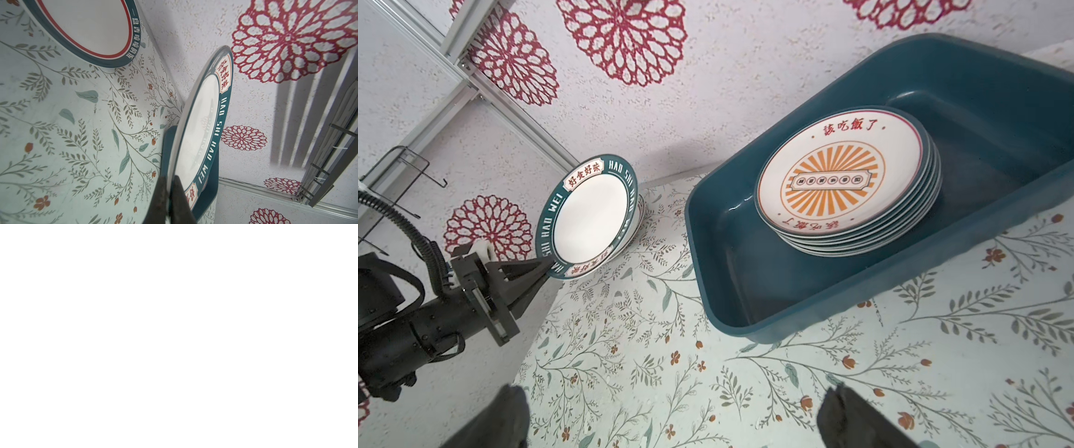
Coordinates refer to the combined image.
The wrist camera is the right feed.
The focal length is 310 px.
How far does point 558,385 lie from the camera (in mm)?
493

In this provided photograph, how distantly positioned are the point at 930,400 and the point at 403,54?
2.961ft

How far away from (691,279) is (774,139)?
224mm

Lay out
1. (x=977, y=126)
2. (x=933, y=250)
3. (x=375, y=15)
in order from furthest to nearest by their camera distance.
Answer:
(x=375, y=15), (x=977, y=126), (x=933, y=250)

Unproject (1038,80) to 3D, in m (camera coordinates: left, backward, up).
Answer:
(-0.265, -0.292, 0.111)

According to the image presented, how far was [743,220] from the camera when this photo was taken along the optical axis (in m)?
0.47

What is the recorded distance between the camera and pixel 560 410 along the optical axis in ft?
1.51

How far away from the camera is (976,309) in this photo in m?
0.28

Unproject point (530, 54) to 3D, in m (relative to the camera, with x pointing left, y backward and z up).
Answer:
(0.347, -0.542, 0.295)

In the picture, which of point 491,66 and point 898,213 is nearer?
point 898,213

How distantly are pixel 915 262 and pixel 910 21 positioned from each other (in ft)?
0.92

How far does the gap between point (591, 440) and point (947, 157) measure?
539 millimetres

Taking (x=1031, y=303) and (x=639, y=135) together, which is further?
(x=639, y=135)

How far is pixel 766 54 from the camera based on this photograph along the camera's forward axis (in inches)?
17.87

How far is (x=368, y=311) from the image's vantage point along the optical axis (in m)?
0.26

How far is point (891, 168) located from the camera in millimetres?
342

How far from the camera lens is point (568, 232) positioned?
42.8 centimetres
